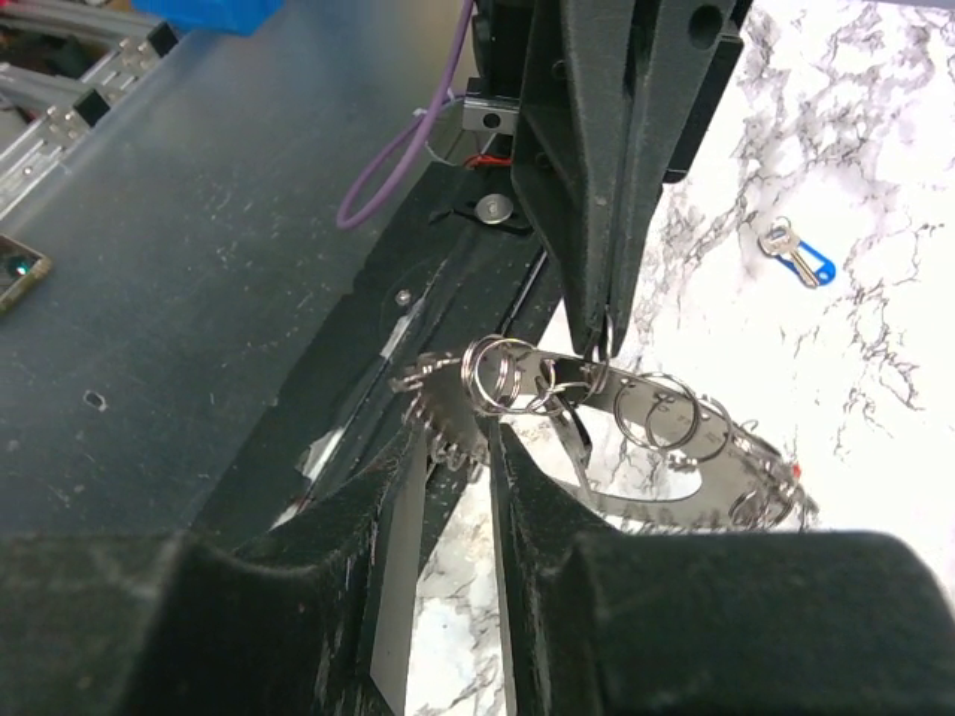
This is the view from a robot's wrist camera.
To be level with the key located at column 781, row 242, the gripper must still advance 244 mm.
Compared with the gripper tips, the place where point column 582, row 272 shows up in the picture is higher.
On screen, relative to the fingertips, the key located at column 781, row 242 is higher.
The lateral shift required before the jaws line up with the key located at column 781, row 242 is 218 mm to the right.
